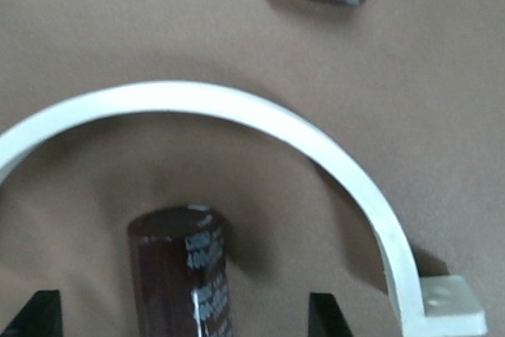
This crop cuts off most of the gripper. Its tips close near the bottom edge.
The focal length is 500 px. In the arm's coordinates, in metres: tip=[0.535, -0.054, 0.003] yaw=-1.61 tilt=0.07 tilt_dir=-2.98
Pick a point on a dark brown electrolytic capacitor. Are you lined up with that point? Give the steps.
Dark brown electrolytic capacitor: at (186, 319)
Where the gripper would land: (184, 326)
Error right in the picture ≈ 0.002 m
Error up in the picture ≈ 0.011 m
Picture right, in the arm's axes = (cos(yaw), sin(yaw)) = (cos(-1.61), sin(-1.61)) = (-0.039, -0.999)
Picture up, in the arm's axes = (-sin(yaw), cos(yaw)) = (0.999, -0.039)
Move = error right × picture right + error up × picture up = 0.002 × (-0.039, -0.999) + 0.011 × (0.999, -0.039) = (0.011, -0.002) m
Goal = tip + move = (0.535, -0.054) + (0.011, -0.002) = (0.546, -0.056) m
Distance to move = √(0.011² + (-0.002)²) = 0.011 m
Lined up (within 0.02 m)? 0.011 < 0.02, so yes
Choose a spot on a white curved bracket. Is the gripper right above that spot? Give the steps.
White curved bracket: at (186, 101)
Where the gripper would land: (184, 326)
Error right in the picture ≈ 0.003 m
Error up in the picture ≈ 0.075 m
Picture right, in the arm's axes = (cos(yaw), sin(yaw)) = (cos(-1.61), sin(-1.61)) = (-0.039, -0.999)
Picture up, in the arm's axes = (-sin(yaw), cos(yaw)) = (0.999, -0.039)
Move = error right × picture right + error up × picture up = 0.003 × (-0.039, -0.999) + 0.075 × (0.999, -0.039) = (0.075, -0.006) m
Goal = tip + move = (0.535, -0.054) + (0.075, -0.006) = (0.610, -0.060) m
Distance to move = √(0.075² + (-0.006)²) = 0.075 m
Lined up (within 0.02 m)? 0.075 ≥ 0.02, so no
